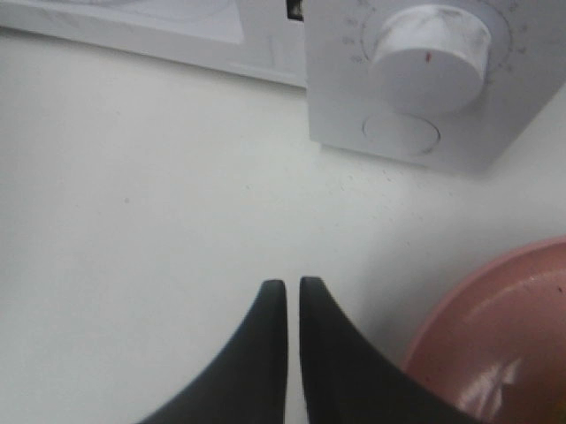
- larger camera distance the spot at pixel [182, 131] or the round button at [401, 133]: The spot at pixel [182, 131]
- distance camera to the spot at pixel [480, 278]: 20.2 centimetres
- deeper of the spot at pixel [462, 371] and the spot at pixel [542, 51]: The spot at pixel [462, 371]
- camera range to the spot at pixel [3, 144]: 26.3 centimetres
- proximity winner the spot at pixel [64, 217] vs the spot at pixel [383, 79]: The spot at pixel [383, 79]
